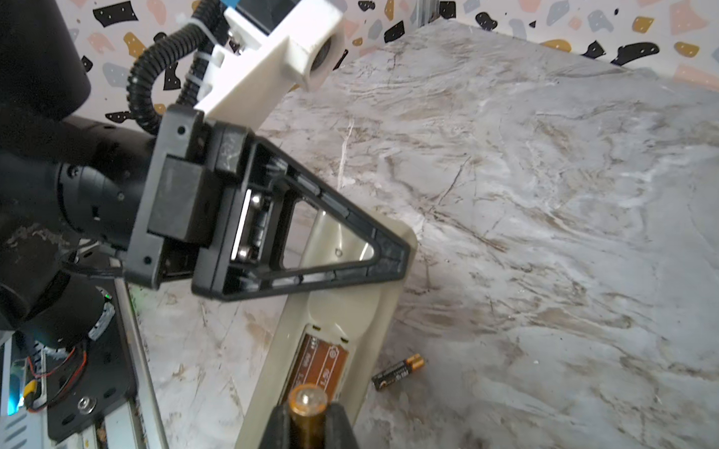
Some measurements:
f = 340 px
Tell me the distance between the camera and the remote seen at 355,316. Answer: Around 15.2cm.
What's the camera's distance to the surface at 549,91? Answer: It's roughly 52.3cm from the lens.
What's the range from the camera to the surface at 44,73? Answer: About 11.4cm.
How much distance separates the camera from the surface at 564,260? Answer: The depth is 34.0cm.
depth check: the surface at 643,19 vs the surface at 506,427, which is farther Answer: It's the surface at 643,19.
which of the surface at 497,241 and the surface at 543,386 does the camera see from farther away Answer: I think the surface at 497,241.
